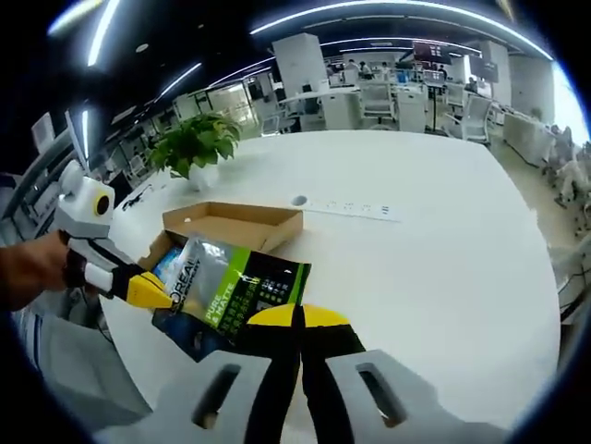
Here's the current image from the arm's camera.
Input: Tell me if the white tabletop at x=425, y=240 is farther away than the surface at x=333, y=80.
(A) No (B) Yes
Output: (A) No
